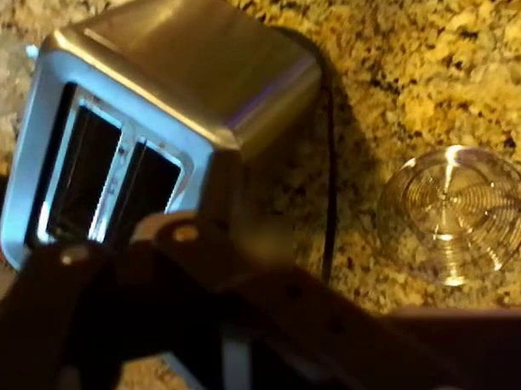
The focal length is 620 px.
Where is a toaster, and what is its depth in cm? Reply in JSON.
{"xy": [174, 92], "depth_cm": 45.7}
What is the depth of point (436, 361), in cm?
7.6
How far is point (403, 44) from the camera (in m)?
0.57
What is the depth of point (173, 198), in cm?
48.0
